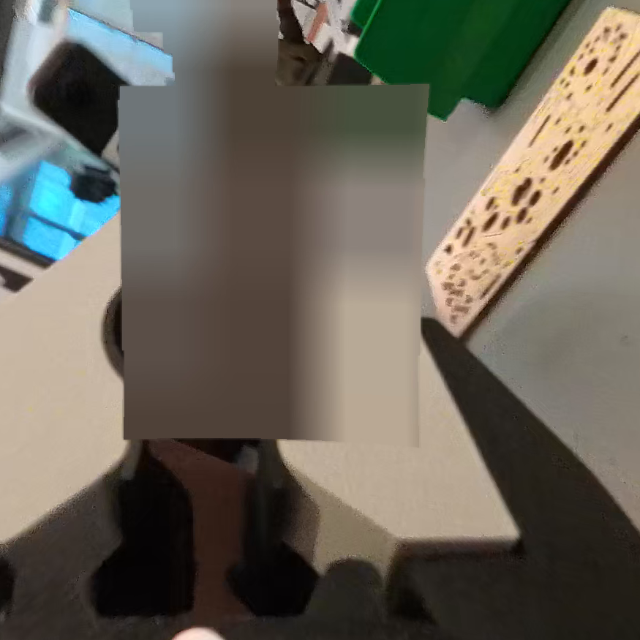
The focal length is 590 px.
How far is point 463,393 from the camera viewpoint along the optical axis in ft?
0.288

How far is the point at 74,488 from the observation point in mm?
66

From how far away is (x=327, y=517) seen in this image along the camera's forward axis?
0.233 feet

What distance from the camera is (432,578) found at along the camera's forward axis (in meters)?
0.066

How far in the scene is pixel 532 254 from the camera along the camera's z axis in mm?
293

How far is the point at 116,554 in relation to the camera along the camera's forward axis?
0.280 meters

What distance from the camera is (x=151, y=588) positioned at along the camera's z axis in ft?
0.977
